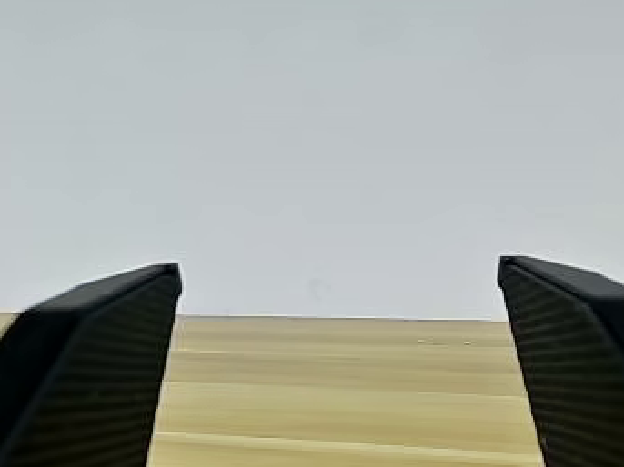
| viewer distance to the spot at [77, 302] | 8 cm |
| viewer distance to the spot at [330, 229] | 61 cm |
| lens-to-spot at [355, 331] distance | 60 cm |
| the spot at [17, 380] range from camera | 6 cm |
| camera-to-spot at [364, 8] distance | 56 cm |
